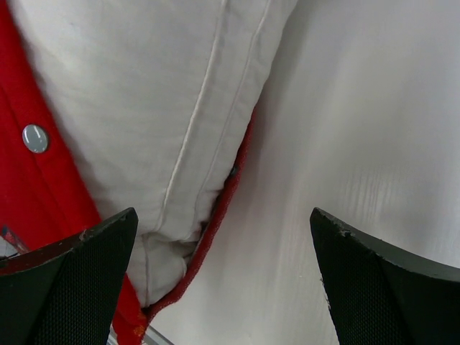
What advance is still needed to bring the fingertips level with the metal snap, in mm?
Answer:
21 millimetres ahead.
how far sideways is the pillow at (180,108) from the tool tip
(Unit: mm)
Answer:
25 millimetres to the left to line up with the pillow.
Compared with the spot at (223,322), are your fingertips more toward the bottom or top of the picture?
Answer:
The fingertips are nearer the top of the picture than the spot at (223,322).
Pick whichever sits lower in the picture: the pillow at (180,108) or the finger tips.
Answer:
In the picture, the finger tips appear lower than the pillow at (180,108).
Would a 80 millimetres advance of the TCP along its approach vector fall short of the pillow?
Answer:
No.
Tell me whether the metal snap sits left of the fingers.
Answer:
Yes.
